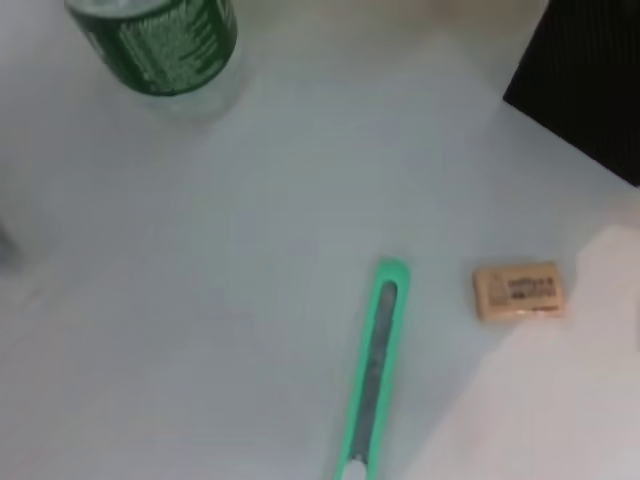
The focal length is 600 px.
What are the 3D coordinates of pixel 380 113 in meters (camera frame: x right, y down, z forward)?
(0.025, -0.059, 0.281)

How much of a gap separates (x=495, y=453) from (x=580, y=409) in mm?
38

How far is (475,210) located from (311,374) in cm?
10.1

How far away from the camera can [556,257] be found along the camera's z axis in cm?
25.9

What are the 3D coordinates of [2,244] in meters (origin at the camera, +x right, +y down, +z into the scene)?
(-0.143, 0.001, 0.270)

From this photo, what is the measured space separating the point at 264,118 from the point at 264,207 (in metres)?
0.044

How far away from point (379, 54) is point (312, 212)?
0.278 ft

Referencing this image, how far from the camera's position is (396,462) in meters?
0.239

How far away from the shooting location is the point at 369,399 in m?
0.242

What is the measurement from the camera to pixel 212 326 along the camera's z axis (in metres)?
0.257

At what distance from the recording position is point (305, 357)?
25.2cm

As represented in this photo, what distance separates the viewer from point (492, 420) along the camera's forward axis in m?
0.242

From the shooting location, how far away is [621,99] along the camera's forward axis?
22.9cm

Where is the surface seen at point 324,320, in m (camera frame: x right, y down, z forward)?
(-0.001, 0.034, 0.256)

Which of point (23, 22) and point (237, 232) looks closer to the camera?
point (237, 232)

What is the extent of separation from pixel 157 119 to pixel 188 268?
7.4 cm

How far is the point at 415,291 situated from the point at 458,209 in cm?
4.2

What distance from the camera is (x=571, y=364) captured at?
24.7cm

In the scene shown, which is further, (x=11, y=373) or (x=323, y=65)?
(x=323, y=65)

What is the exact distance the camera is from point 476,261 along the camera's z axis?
26.0 centimetres
